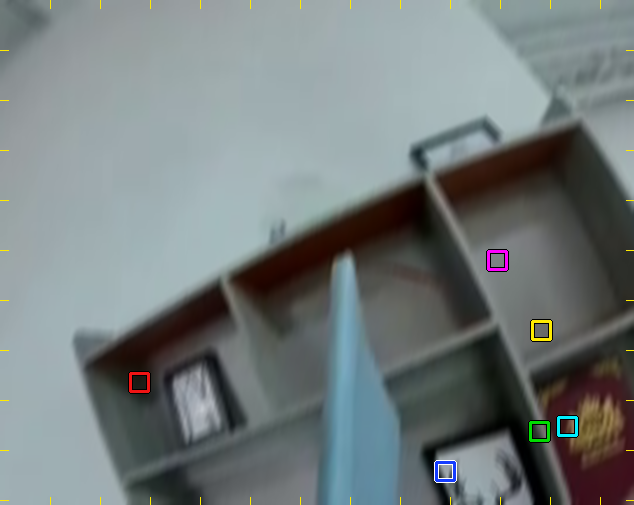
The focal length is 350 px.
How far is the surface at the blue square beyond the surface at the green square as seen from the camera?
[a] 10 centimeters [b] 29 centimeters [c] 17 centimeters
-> a
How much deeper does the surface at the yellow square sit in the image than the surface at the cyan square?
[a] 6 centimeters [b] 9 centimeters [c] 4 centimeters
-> b
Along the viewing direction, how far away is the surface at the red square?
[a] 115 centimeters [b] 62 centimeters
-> b
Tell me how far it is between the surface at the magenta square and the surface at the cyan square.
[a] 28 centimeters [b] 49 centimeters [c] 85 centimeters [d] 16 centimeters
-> a
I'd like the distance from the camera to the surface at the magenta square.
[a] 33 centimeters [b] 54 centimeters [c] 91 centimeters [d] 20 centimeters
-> b
